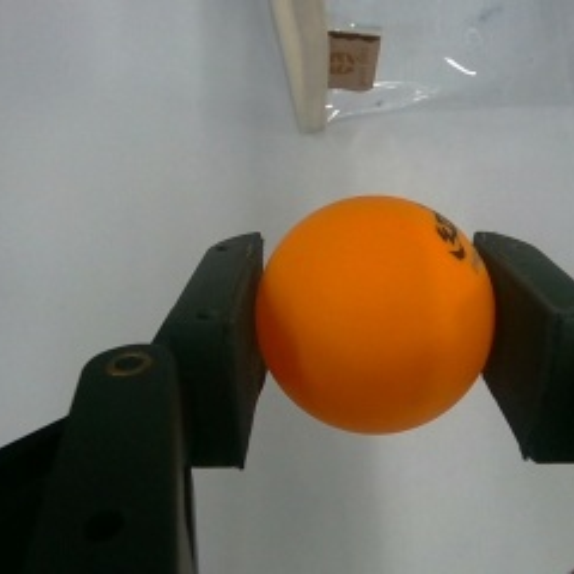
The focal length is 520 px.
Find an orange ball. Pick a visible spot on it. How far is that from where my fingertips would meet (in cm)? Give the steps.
Where the fingertips would meet: pixel (372, 317), depth ≈ 11.2 cm
Orange ball: pixel (376, 297), depth ≈ 8.1 cm
Forward = object depth - fingertip depth = 8.1 - 11.2 = -3.1 cm
Right of the fingertips ≈ -0.2 cm
Down from the fingertips ≈ -0.5 cm
Total distance = sqrt(forward^2 + right^2 + down^2) = sqrt((-3.1)^2 + (-0.2)^2 + (-0.5)^2) = 3.1 cm
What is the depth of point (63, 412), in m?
0.217
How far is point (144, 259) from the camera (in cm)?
22.4
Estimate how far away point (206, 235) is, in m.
0.223
